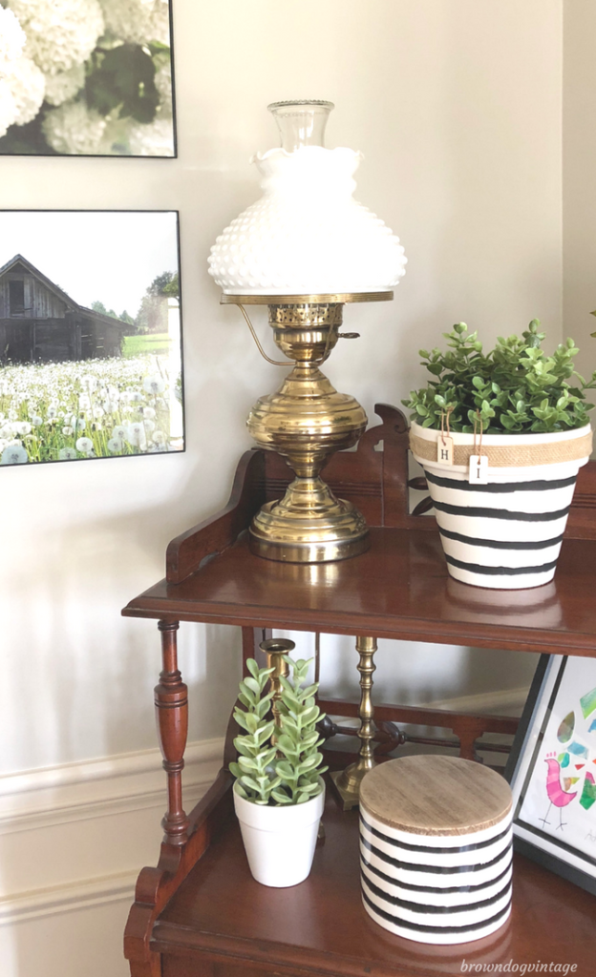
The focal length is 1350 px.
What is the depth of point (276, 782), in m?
1.332
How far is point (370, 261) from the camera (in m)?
1.321
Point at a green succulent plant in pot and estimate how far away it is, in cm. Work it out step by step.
Location: (500, 452)
Edges: (500, 339), (502, 587)
Size in pixels = sqrt((502 - 500)**2 + (587 - 339)**2) = 248 px
Physical size ~ 23.6 cm
Distance from the camera = focal length * physical size / size in pixels = 1350 * 23.6 / 248 = 128.5 cm
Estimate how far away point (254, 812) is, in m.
1.329
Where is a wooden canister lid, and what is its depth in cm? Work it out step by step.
Location: (435, 795)
Edges: (360, 790), (511, 800)
Size in pixels = sqrt((511 - 360)**2 + (800 - 790)**2) = 151 px
Physical size ~ 14.9 cm
Distance from the camera = focal length * physical size / size in pixels = 1350 * 14.9 / 151 = 133.2 cm
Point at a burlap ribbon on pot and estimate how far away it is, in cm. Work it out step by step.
Location: (508, 451)
Edges: (410, 449), (590, 451)
Size in pixels = sqrt((590 - 410)**2 + (451 - 449)**2) = 180 px
Physical size ~ 16.7 cm
Distance from the camera = focal length * physical size / size in pixels = 1350 * 16.7 / 180 = 125.2 cm
